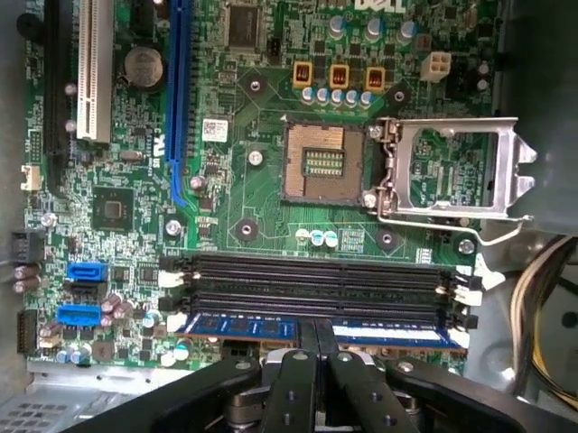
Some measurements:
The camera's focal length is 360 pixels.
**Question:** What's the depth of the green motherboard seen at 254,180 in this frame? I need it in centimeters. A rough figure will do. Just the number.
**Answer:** 19

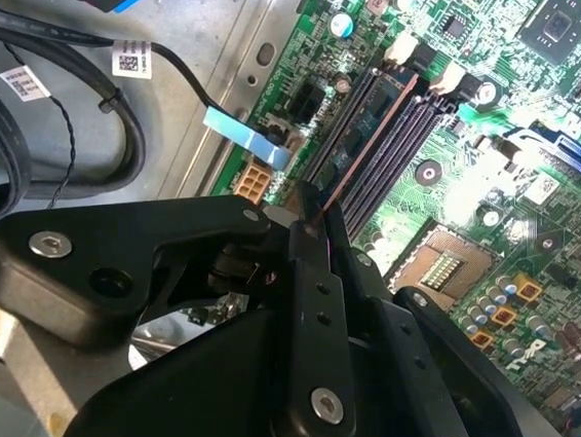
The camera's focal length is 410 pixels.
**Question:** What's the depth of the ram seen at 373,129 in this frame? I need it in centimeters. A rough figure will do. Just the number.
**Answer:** 16

